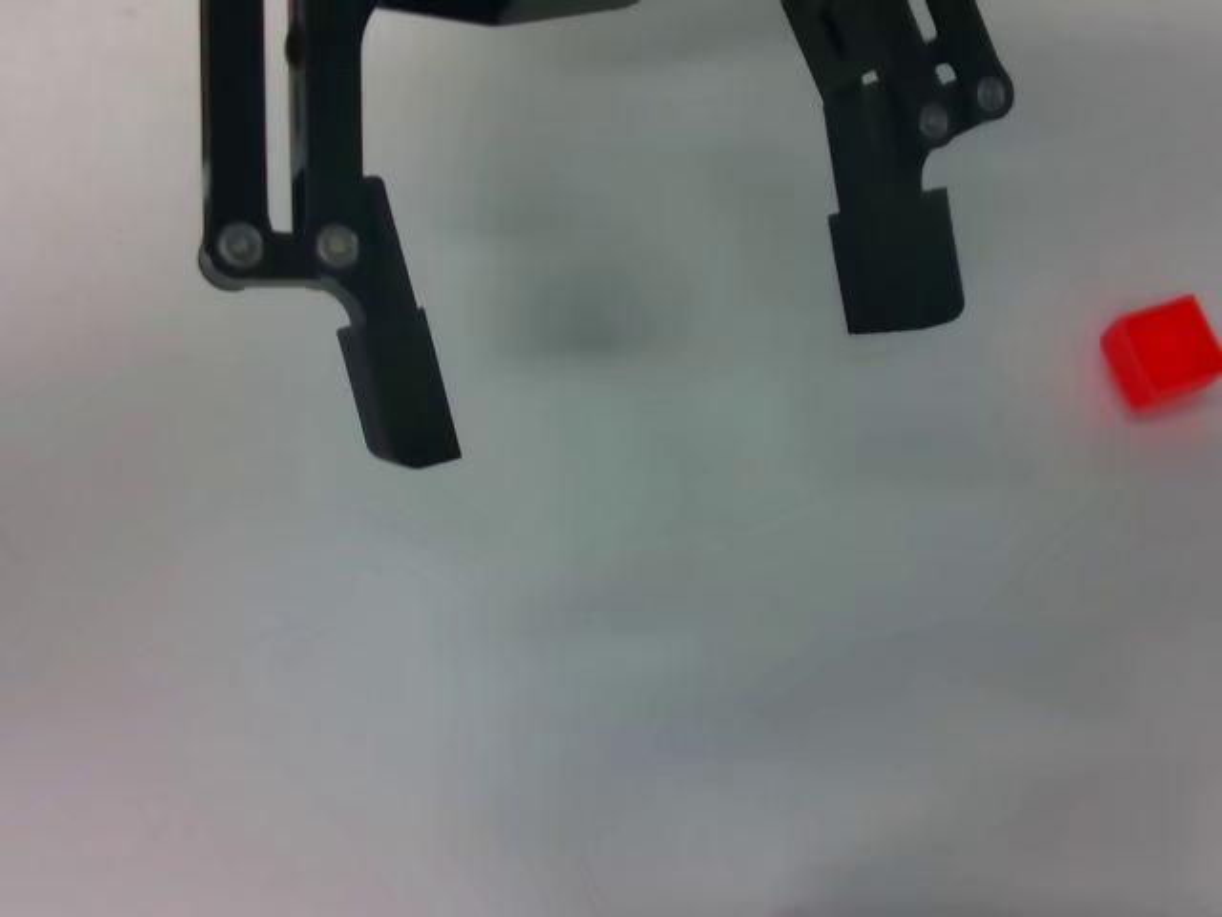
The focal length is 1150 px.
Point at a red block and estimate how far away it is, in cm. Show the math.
Pixel: (1161, 356)
Endpoints: (1139, 309), (1182, 396)
Size in pixels = sqrt((1182 - 1139)**2 + (396 - 309)**2) = 97 px
Actual size ~ 1.8 cm
Distance from the camera = focal length * actual size / size in pixels = 1150 * 1.8 / 97 = 21.3 cm
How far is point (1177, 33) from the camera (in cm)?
24.5
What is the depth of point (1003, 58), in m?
0.244
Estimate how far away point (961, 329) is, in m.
0.226
